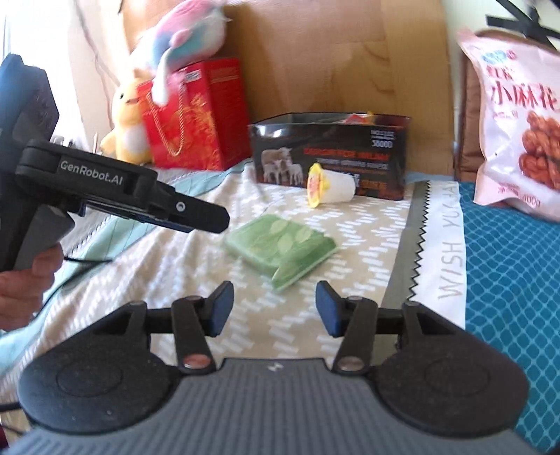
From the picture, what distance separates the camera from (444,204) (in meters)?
0.23

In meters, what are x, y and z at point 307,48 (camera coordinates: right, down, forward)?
(0.054, -0.279, 0.345)

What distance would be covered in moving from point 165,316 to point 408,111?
0.40 m

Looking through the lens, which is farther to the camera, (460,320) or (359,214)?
(359,214)

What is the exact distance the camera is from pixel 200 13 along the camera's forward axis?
309 mm

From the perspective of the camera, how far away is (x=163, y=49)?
323 mm

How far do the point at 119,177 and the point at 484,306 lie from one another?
0.22 m

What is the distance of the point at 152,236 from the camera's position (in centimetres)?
27.7

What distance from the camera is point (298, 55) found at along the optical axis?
0.36 meters

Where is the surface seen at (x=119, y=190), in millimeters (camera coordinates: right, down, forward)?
(-68, -15, 100)

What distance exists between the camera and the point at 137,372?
0.05 meters

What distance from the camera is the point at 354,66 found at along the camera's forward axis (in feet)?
1.07

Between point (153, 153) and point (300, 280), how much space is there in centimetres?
47.8

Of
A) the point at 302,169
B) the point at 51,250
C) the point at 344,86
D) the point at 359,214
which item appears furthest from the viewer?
the point at 344,86

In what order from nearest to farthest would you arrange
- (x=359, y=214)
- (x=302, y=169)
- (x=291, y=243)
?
1. (x=291, y=243)
2. (x=359, y=214)
3. (x=302, y=169)

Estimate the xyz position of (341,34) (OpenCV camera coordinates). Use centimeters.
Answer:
(10.1, -28.1, 30.3)

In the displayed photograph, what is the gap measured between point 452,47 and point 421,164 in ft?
0.64

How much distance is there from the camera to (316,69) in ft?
1.19

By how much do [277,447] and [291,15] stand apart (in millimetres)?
473

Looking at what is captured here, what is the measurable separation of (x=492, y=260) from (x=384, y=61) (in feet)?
0.99

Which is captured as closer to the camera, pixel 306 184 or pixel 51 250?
pixel 51 250

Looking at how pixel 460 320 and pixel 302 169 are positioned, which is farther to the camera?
pixel 302 169

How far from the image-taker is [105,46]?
0.54 m
